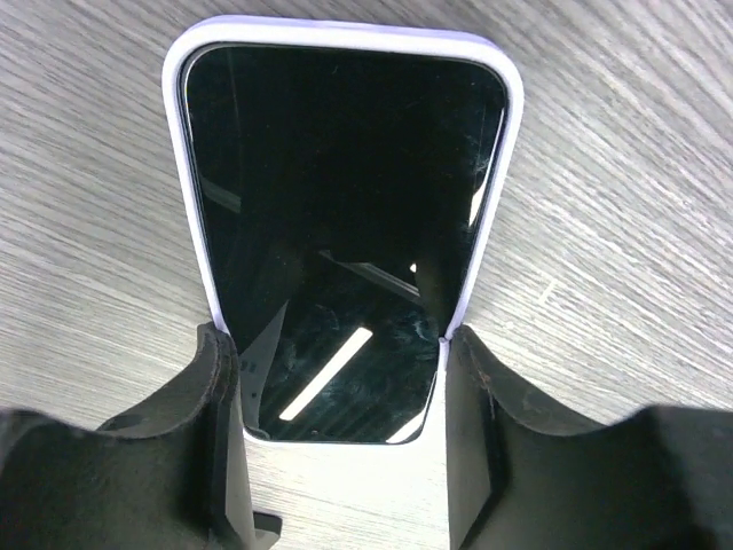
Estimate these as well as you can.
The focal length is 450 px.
Do you know how wide the phone at 341,149 is? Somewhere near 0.079 m.
